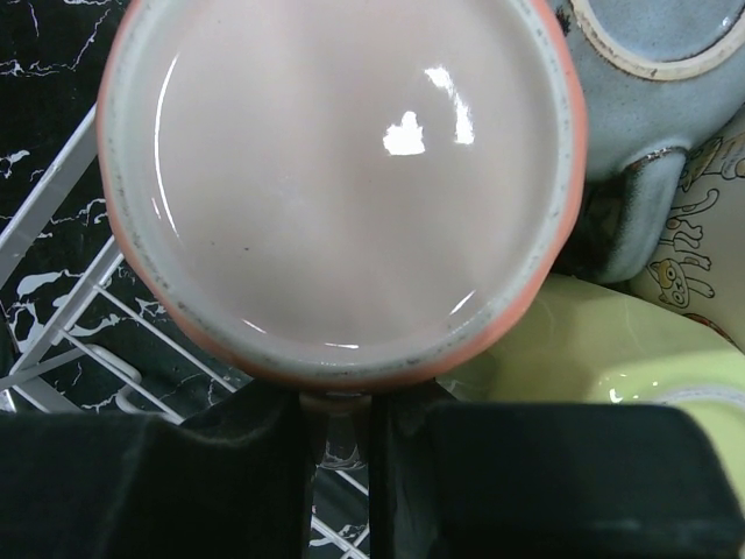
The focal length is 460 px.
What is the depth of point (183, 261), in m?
0.072
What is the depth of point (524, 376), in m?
0.126
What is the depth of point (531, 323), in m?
0.139
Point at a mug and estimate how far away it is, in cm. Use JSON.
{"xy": [332, 203], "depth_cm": 7.1}
